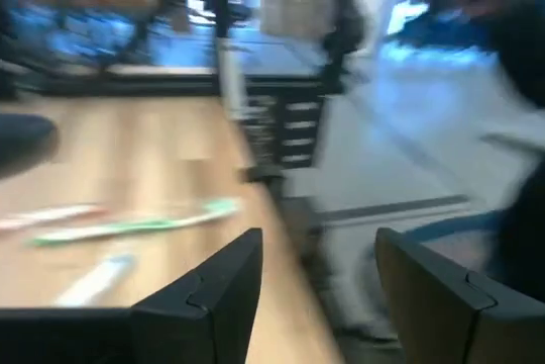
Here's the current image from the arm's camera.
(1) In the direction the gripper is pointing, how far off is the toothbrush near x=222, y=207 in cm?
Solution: 23.7 cm
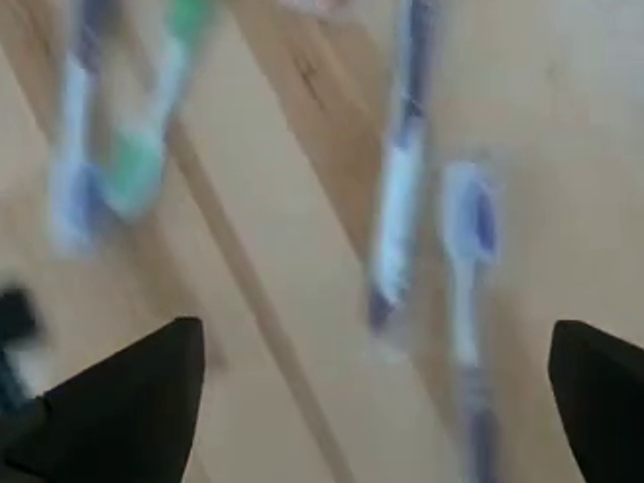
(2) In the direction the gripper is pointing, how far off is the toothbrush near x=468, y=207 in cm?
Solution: 10.3 cm
